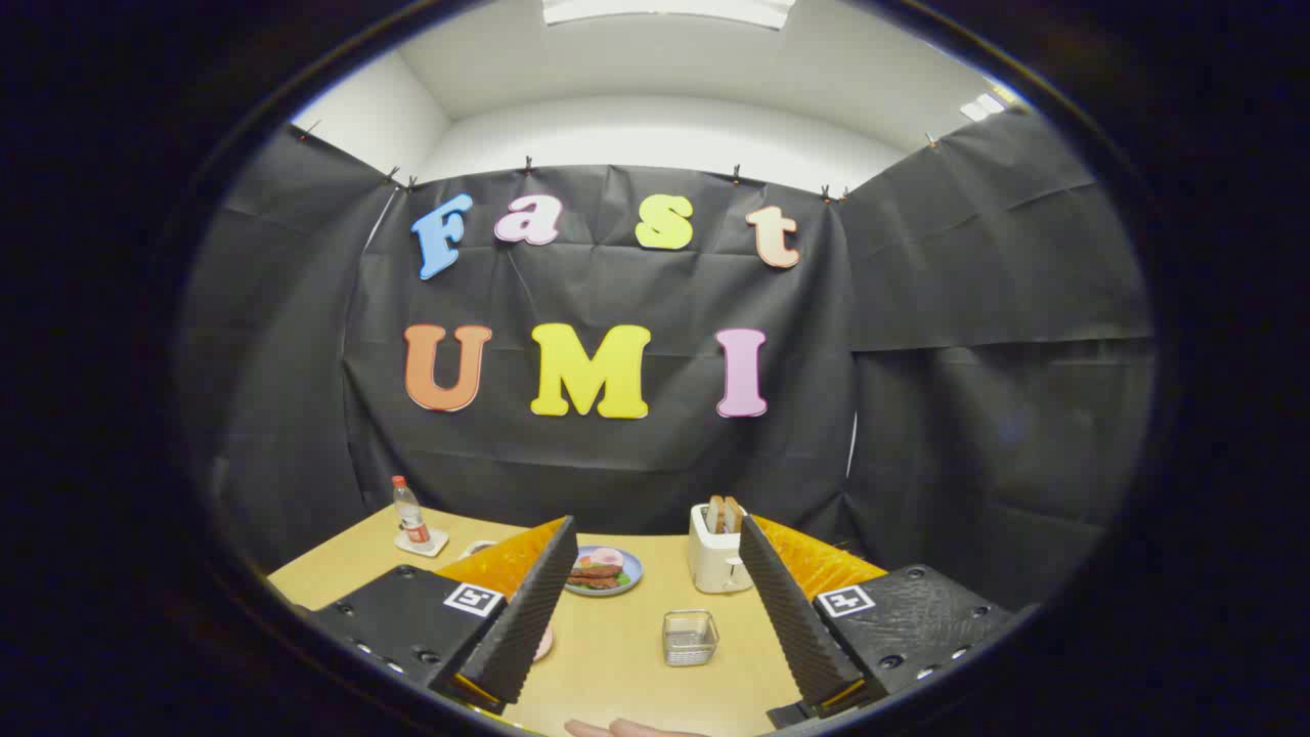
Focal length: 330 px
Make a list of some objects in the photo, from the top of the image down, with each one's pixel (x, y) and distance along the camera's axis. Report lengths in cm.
1. blue letter F: [433, 229], 90.1 cm
2. orange letter U: [422, 340], 87.8 cm
3. yellow letter M: [615, 365], 97.4 cm
4. pink letter I: [741, 398], 98.6 cm
5. plastic bottle: [406, 504], 50.7 cm
6. white toaster: [715, 565], 50.7 cm

